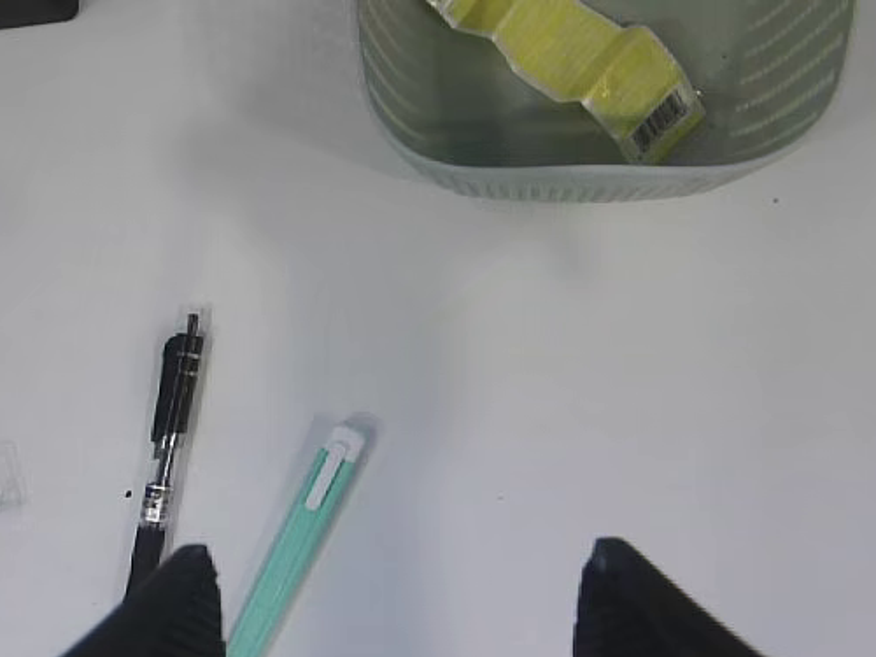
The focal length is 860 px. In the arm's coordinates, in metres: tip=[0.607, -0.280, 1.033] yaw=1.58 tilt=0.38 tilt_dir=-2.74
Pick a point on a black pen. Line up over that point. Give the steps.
Black pen: pixel (184, 346)
Spot straight below the gripper: (469, 403)
Gap right in the picture ≈ -0.120 m
Gap up in the picture ≈ 0.024 m
Picture right, in the arm's axes = (cos(yaw), sin(yaw)) = (cos(1.58), sin(1.58)) = (-0.009, 1.000)
Picture up, in the arm's axes = (-sin(yaw), cos(yaw)) = (-1.000, -0.009)
Move = gap right · picture right + gap up · picture up = -0.120 · (-0.009, 1.000) + 0.024 · (-1.000, -0.009) = (-0.023, -0.120) m
Target = tip + move = (0.607, -0.280) + (-0.023, -0.120) = (0.584, -0.400) m
Distance to move = √((-0.023)² + (-0.120)²) = 0.122 m
Lined up to begin with (within 0.02 m)? 0.122 ≥ 0.02, so no
